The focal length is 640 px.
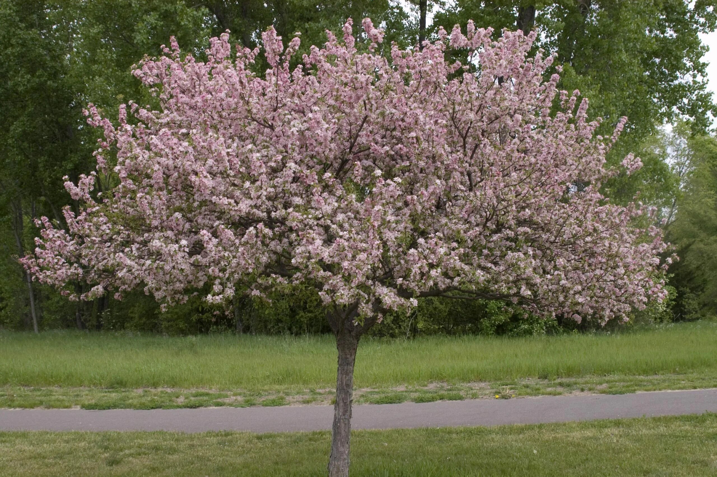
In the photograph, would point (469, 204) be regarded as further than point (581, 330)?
No

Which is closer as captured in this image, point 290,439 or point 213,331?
point 290,439

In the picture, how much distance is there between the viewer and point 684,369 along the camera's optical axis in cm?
1339

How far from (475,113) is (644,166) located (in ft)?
53.6

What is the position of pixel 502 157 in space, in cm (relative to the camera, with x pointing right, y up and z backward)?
(133, 75, -591)

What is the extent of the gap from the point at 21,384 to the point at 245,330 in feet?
36.6

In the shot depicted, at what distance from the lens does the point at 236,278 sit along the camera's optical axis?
210 inches

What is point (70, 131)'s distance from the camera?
82.3 ft

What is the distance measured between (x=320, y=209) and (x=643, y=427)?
610cm

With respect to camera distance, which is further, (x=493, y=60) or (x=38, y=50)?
(x=38, y=50)

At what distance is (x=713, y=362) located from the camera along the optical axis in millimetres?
13781

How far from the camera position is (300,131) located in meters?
5.71

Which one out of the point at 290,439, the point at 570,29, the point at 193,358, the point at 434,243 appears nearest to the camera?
the point at 434,243

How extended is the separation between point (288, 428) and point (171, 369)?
16.5 ft

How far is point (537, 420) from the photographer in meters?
9.31

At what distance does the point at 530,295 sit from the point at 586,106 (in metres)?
2.53

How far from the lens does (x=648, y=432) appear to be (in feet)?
27.5

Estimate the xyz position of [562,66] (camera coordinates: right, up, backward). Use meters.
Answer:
(5.87, 4.94, -18.38)

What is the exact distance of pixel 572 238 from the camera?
592 cm

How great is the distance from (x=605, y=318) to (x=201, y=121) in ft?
13.9

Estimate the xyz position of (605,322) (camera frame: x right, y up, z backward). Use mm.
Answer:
(2473, -837, -6406)

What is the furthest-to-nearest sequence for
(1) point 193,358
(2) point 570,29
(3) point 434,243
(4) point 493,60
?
(2) point 570,29 > (1) point 193,358 > (4) point 493,60 > (3) point 434,243

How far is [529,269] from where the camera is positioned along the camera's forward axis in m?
5.30
